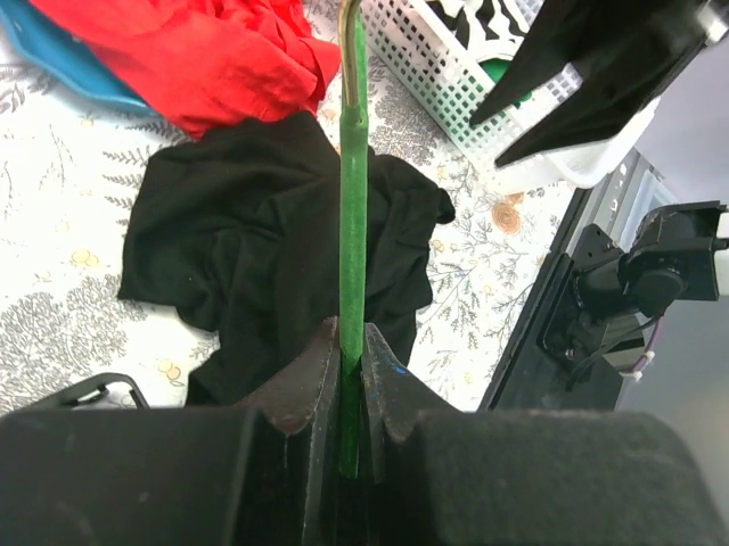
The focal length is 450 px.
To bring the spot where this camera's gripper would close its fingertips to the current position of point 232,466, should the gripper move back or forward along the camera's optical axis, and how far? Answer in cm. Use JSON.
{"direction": "back", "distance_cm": 11.4}

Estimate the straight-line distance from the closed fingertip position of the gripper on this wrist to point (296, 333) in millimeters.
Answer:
148

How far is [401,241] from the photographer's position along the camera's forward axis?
0.368 metres

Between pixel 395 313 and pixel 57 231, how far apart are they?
252mm

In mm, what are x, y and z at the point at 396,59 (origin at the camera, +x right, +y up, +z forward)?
(43, 227, 463)

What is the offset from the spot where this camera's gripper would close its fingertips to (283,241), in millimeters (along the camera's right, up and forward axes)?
(-53, 44, 184)

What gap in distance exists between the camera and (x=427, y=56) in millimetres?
426

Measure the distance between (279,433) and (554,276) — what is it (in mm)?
508

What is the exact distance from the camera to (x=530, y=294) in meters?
0.473

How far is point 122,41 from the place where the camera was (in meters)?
0.318

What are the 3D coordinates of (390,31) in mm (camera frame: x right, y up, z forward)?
(34, 245, 442)

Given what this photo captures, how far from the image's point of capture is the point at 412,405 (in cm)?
7.8

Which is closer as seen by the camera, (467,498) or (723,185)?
(467,498)

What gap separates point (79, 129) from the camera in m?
0.334

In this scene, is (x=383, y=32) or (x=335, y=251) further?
(x=383, y=32)

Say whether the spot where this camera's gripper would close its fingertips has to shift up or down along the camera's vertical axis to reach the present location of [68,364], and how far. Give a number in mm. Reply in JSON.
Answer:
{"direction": "down", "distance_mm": 38}

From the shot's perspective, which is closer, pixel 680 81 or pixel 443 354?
pixel 443 354

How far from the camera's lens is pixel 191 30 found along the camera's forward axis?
32.4cm

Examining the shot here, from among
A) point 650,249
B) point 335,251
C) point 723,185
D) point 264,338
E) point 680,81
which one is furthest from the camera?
point 723,185

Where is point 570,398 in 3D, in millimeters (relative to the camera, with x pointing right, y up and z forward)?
(218, -123, 450)

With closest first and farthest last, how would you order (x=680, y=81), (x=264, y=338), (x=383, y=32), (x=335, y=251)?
1. (x=264, y=338)
2. (x=335, y=251)
3. (x=383, y=32)
4. (x=680, y=81)

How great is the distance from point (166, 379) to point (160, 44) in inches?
9.39

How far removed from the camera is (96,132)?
33.8 cm

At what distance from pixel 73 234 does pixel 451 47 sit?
336 millimetres

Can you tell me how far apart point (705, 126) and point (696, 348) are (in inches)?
11.47

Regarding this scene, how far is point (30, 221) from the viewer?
301mm
